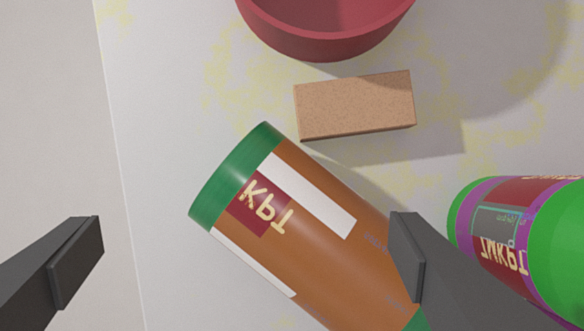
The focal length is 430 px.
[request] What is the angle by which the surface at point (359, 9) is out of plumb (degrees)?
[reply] 90
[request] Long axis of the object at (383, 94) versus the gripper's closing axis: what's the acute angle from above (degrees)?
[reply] 7
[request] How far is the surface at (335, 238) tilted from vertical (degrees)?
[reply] 75
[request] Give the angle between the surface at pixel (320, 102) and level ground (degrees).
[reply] 0
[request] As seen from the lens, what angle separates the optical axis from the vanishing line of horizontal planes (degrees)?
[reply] 89
